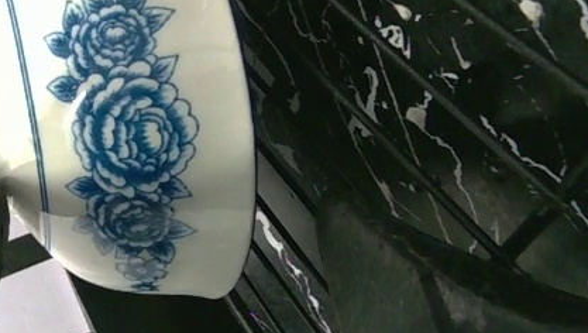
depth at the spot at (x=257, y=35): 19.8 centimeters
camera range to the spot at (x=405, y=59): 15.5 centimeters
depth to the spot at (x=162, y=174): 12.4 centimeters
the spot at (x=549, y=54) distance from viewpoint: 12.8 centimeters
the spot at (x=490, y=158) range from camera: 14.7 centimeters
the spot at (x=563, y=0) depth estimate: 12.1 centimeters
